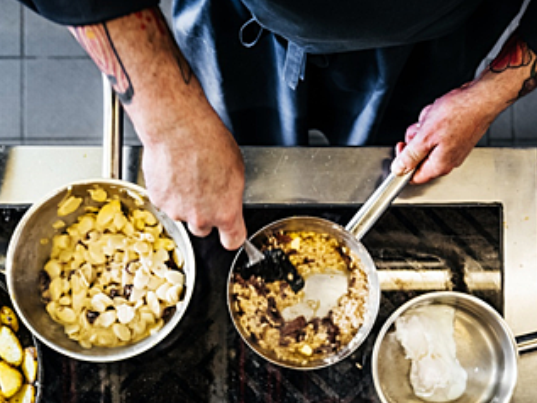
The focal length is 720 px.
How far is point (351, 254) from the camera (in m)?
0.794
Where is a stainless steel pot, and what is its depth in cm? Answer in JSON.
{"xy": [480, 359], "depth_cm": 82.5}
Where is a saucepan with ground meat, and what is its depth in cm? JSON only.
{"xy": [322, 290], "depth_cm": 79.5}
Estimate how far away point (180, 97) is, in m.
0.653
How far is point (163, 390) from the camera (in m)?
0.822
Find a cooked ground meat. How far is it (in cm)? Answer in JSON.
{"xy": [282, 297], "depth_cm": 79.5}
